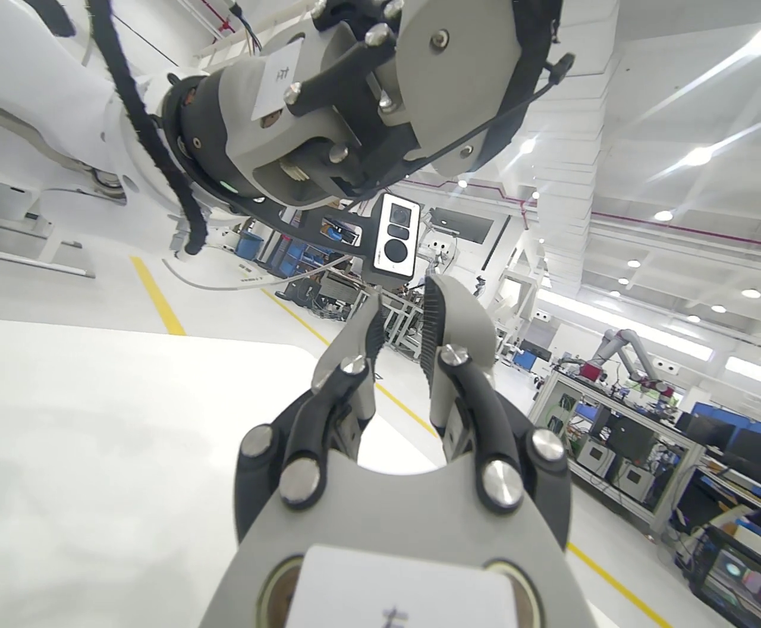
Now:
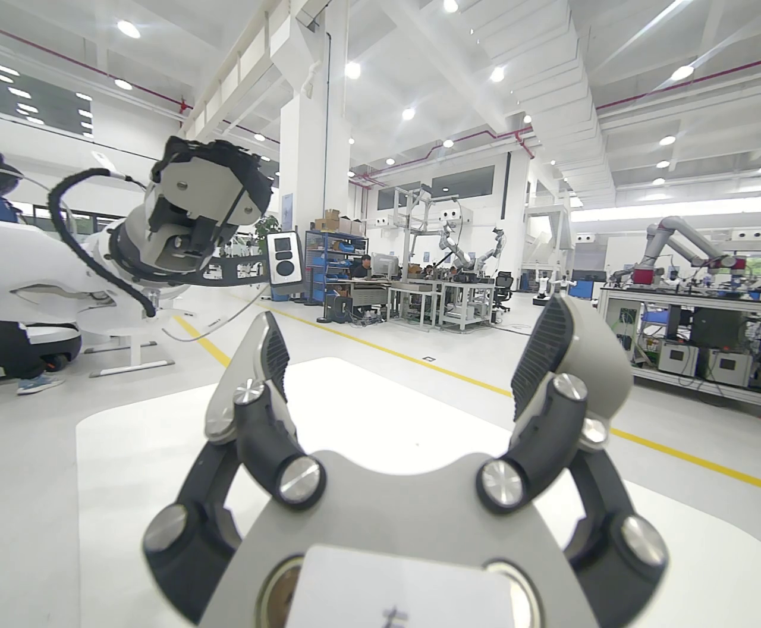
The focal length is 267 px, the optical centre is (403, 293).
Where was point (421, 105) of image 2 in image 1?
hidden
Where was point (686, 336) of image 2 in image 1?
[605, 438]
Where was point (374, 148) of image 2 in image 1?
hidden
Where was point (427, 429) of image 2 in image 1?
hidden
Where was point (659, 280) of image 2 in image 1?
[599, 380]
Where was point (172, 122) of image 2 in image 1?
[207, 34]
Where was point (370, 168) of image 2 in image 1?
hidden
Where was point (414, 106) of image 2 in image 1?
hidden
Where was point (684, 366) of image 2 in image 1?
[599, 466]
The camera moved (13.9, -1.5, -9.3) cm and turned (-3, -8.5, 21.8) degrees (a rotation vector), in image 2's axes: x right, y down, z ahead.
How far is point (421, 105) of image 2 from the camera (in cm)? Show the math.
Match in image 1: hidden, so can't triangulate
Estimated depth ≈ 530.2 cm
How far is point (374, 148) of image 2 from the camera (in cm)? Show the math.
Match in image 1: hidden, so can't triangulate
Estimated depth ≈ 654.2 cm
